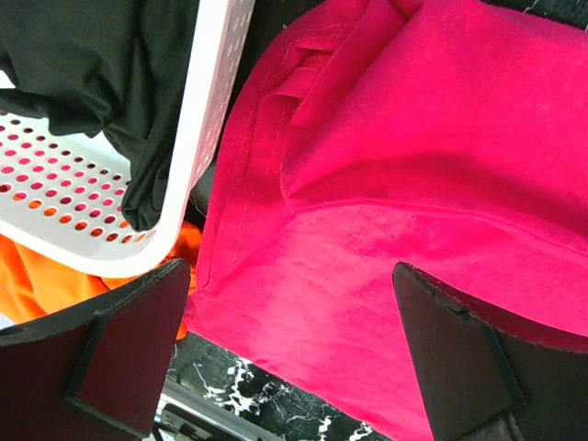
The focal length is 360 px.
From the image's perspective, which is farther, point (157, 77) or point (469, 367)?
point (157, 77)

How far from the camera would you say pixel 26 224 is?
0.217 meters

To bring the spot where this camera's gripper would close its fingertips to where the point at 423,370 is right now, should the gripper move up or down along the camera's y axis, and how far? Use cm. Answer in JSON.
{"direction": "down", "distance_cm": 2.9}

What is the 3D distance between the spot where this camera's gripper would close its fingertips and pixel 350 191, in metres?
0.063

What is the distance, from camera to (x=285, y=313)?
30.5 centimetres

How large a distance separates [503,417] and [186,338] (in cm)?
35.3

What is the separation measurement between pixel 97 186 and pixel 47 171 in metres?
0.036

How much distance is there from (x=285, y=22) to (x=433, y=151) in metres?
0.103

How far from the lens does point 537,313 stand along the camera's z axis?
0.737ft

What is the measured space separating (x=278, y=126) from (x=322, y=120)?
0.035 meters

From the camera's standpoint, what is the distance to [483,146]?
0.179m

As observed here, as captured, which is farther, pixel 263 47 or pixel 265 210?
pixel 265 210

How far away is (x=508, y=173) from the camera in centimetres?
18.2

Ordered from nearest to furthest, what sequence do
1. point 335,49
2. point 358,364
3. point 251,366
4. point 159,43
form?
point 159,43 < point 335,49 < point 358,364 < point 251,366

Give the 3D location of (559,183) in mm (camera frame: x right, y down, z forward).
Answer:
(133, -20, 177)

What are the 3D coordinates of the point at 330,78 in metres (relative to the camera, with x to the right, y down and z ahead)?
(0.018, -0.073, 0.180)

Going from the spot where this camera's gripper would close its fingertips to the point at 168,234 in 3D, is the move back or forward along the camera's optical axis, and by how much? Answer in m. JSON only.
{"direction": "forward", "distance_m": 0.025}

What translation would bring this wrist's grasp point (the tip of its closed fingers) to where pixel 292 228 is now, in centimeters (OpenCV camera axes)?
(0.0, -1.6, 10.5)

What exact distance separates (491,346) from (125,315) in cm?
8.9

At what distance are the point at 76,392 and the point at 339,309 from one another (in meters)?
0.225

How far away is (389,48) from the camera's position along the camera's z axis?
162 mm

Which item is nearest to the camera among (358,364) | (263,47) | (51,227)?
(263,47)

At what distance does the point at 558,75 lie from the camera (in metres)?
0.155

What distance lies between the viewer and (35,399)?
0.062m

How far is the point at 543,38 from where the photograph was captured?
150 mm

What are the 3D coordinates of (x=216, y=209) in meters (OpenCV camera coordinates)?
(-0.055, -0.010, 0.250)

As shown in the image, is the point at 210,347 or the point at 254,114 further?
the point at 210,347
